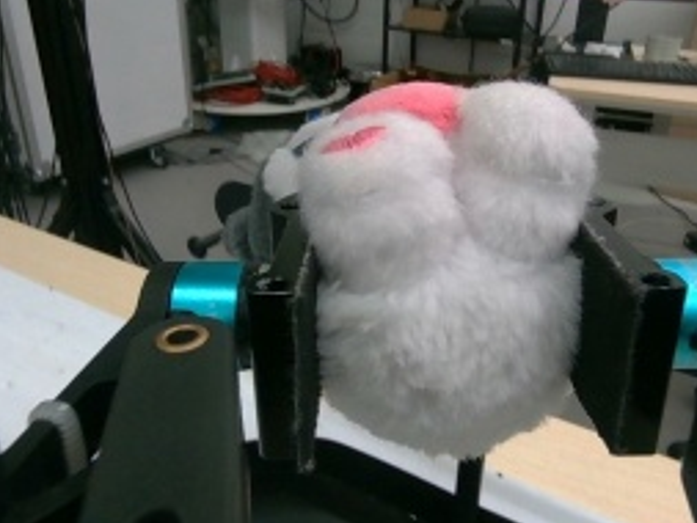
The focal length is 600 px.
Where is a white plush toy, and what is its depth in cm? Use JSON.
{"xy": [411, 216], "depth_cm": 8.4}
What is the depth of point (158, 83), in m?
2.45
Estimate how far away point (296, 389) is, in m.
0.08
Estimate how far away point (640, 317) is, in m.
0.07
